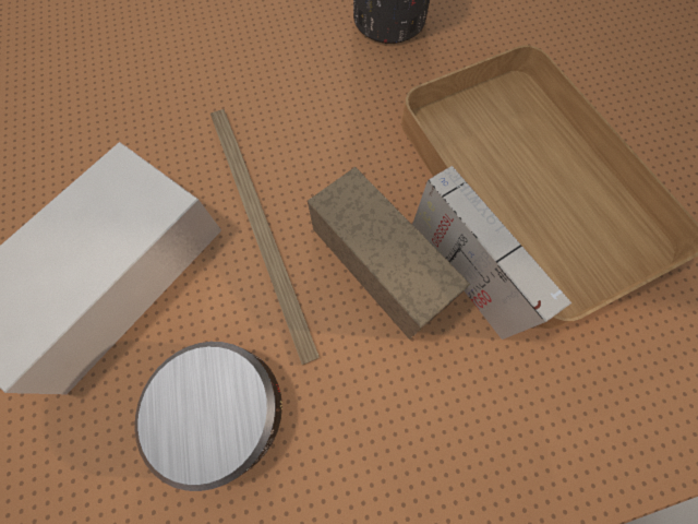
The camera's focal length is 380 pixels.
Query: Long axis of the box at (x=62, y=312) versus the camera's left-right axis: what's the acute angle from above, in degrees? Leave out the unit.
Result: 53
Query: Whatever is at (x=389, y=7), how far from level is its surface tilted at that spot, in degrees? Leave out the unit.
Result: 90
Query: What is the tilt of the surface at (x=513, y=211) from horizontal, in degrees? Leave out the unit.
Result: 0
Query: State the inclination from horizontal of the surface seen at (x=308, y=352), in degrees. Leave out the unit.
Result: 0
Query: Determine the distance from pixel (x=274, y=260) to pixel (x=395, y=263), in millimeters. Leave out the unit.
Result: 101
